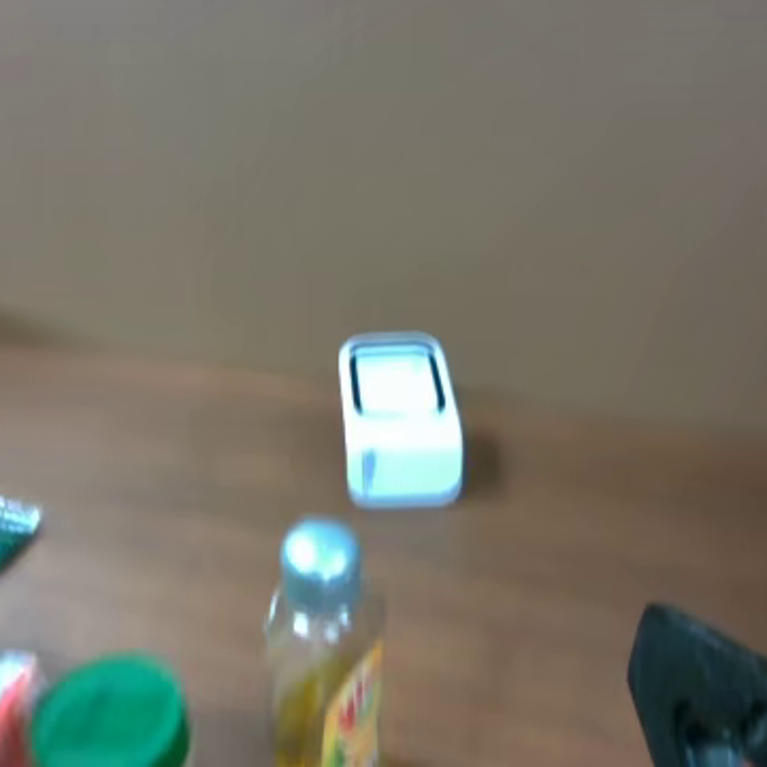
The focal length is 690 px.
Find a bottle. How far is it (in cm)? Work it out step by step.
Location: (327, 616)
Opposite edges: (267, 642), (380, 642)
Size in pixels = 380 - 267 = 113 px
Actual size ≈ 4.5 cm
Depth = focal length · actual size / size in pixels = 690 · 4.5 / 113 = 27.5 cm
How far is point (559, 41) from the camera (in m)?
0.504
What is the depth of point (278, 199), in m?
0.642
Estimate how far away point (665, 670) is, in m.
0.085
